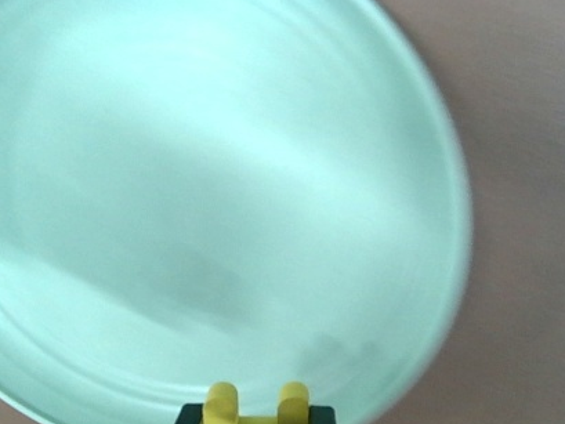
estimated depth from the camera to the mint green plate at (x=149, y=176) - 187 millimeters.
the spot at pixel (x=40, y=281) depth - 208 millimeters.
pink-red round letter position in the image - No pink-red round letter in this image.
